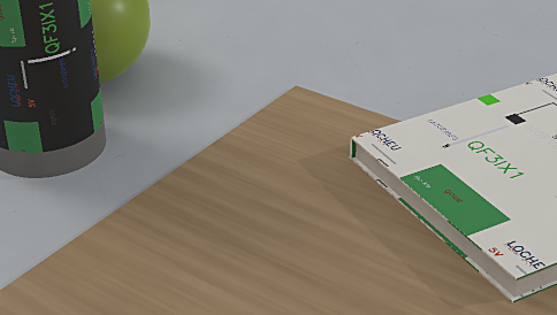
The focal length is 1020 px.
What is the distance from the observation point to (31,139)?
1.593 feet

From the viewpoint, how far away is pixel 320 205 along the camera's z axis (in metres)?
0.472

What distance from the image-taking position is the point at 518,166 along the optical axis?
1.558ft

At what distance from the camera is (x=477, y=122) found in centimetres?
50.8

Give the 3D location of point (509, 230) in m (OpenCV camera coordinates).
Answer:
(0.098, 0.031, 0.434)

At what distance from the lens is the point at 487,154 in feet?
1.586

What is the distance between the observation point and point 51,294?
42.1 cm

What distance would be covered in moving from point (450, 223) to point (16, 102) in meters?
0.207

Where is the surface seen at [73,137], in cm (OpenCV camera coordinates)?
(-10.0, -1.0, 49.3)

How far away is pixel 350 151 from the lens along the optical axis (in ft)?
1.649

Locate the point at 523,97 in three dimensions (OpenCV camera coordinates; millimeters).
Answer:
(126, -31, 528)

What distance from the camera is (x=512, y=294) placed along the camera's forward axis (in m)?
0.417

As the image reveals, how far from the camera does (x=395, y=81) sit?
57.6 cm
